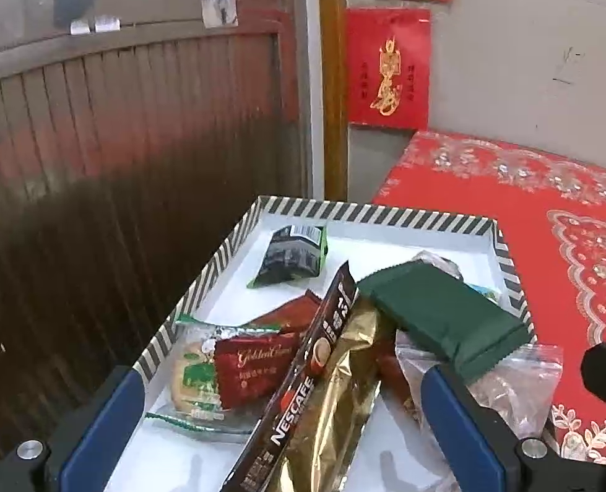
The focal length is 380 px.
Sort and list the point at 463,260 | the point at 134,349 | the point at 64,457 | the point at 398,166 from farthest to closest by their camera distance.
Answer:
the point at 398,166, the point at 134,349, the point at 463,260, the point at 64,457

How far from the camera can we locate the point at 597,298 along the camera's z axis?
28.0cm

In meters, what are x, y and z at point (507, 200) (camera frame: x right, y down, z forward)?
(0.272, -0.063, 0.455)

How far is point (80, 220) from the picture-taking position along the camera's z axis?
0.32 m

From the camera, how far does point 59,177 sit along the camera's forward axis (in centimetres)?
28.5

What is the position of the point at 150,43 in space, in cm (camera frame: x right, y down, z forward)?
(-15.8, -21.8, 34.2)

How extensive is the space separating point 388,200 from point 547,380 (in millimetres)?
307

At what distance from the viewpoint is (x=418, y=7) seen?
644 mm

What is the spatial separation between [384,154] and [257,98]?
0.37 meters

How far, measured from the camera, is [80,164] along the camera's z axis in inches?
11.94

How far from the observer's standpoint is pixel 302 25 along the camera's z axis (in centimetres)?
64.2

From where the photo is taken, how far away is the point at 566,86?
1.944 ft

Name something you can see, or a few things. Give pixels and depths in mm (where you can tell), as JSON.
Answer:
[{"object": "clear-wrapped biscuit", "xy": [192, 384]}, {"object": "red packet", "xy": [251, 359], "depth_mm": 183}, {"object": "dark coffee stick", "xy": [294, 403], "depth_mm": 176}, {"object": "dark green wrapper", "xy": [443, 316], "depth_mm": 184}, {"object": "gold sachet", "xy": [332, 434], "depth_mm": 160}, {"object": "striped-rimmed box", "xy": [202, 285], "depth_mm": 258}]

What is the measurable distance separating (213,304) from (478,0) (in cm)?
74.6

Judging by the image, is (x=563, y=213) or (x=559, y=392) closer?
(x=559, y=392)

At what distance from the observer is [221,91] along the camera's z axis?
48.2 cm

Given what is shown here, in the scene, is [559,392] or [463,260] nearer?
[559,392]

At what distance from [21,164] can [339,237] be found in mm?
291
